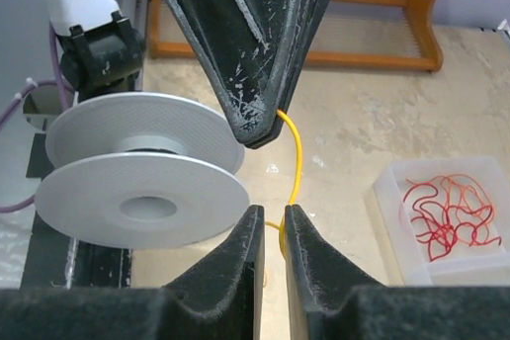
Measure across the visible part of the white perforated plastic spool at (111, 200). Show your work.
Actual span ≈ 19.1 cm
Edges: (35, 200), (248, 200)
Span in the image = 248 - 35 = 213 px
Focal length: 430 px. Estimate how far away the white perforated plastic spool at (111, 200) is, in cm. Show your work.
Depth = focal length · actual span / span in the image = 430 · 19.1 / 213 = 38.6 cm
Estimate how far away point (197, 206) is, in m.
0.42
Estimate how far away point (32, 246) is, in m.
0.47
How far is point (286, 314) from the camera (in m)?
0.49
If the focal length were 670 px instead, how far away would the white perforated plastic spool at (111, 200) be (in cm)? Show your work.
Depth = focal length · actual span / span in the image = 670 · 19.1 / 213 = 60.1 cm
